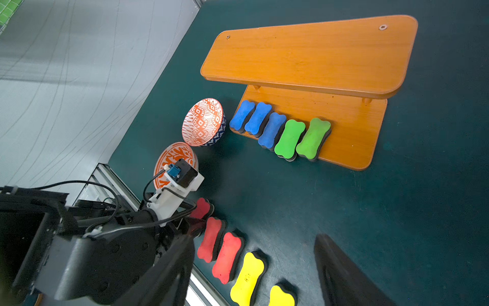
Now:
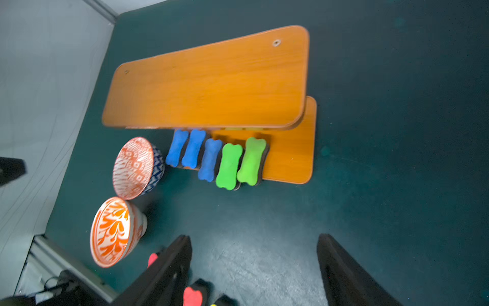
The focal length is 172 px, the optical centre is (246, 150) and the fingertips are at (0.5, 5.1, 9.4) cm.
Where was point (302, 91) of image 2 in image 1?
[404, 68]
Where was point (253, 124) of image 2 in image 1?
[349, 88]
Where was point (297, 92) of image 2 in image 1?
[398, 67]
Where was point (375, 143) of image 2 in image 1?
[445, 149]
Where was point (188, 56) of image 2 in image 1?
[290, 30]
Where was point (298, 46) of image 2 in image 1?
[406, 31]
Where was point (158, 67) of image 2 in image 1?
[259, 36]
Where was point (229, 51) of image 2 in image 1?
[333, 30]
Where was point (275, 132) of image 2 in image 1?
[340, 119]
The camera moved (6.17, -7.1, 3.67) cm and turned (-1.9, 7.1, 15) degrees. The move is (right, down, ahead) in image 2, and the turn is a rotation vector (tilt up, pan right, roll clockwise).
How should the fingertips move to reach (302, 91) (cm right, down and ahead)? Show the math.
Match in image 1: (404, 68)
Lens distortion: small
With the camera's turn undone = (404, 68) rotated by (1.9, -7.1, -15) degrees = (347, 36)
Parallax in y = 36 - 91 = -55 px
Pixels from centre = 36 - 150 = -114 px
Depth = (focal length * move down - pixels from centre * move ahead) / parallax = (172 * (-7.1) - (-114) * 3.67) / (-55) = (-1221.2 - (-418.38)) / (-55) = -802.82 / (-55) = 14.6 cm
Right of the camera ≈ 4.7 cm
Down from the camera ≈ -4.6 cm
Offset = (right, down, depth) - fingertips = (4.7, -4.6, 14.6) - (0.5, 5.1, 9.4) = (4.2, -9.7, 5.2) cm
Would the fingertips close on that exact spot? no
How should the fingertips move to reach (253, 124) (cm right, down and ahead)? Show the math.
Match in image 1: (349, 88)
Lens distortion: small
With the camera's turn undone = (349, 88) rotated by (1.9, -7.1, -15) degrees = (304, 64)
Parallax in y = 64 - 124 = -60 px
Pixels from centre = 64 - 150 = -86 px
Depth = (focal length * move down - pixels from centre * move ahead) / parallax = (172 * (-7.1) - (-86) * 3.67) / (-60) = (-1221.2 - (-315.62)) / (-60) = -905.58 / (-60) = 15.1 cm
Right of the camera ≈ 0.6 cm
Down from the camera ≈ -2.1 cm
Offset = (right, down, depth) - fingertips = (0.6, -2.1, 15.1) - (0.5, 5.1, 9.4) = (0.1, -7.2, 5.7) cm
Would the fingertips close on that exact spot? no
